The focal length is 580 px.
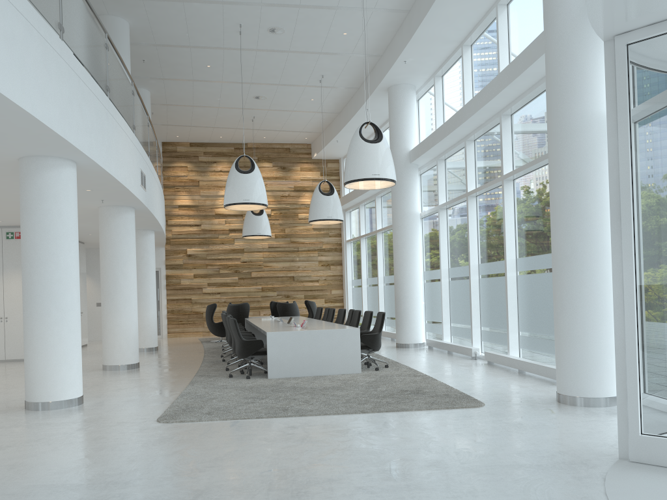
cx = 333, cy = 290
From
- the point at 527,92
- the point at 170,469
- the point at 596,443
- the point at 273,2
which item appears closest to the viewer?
the point at 170,469

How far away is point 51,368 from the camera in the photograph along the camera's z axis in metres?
7.03

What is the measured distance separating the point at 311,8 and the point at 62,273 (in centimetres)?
699

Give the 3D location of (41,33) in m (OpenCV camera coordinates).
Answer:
(-2.93, -2.57, 5.79)

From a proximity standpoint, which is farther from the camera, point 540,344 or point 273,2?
point 273,2

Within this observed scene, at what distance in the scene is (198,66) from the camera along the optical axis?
13.4 m

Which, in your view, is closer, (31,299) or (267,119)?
(31,299)

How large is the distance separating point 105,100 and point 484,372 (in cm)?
687

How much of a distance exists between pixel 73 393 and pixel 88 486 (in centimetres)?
348

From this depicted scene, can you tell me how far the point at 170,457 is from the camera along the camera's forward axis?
474 cm

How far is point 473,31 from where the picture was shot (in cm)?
1073

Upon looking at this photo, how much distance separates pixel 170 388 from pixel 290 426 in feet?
11.0

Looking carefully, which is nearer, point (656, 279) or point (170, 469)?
point (656, 279)

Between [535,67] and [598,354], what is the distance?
4.07 m

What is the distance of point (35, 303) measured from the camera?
7.01m

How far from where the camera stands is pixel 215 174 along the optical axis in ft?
65.8

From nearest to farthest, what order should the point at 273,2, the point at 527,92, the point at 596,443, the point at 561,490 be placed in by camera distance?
the point at 561,490 → the point at 596,443 → the point at 527,92 → the point at 273,2

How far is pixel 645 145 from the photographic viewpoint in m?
4.14

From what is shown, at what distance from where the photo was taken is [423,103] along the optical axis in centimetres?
1405

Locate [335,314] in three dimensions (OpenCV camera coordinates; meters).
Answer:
(0.08, 0.86, 20.62)

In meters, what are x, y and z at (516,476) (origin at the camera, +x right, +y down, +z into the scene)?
(1.26, 1.28, 3.98)

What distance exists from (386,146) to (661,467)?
657 cm

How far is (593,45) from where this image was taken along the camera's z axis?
6203 mm
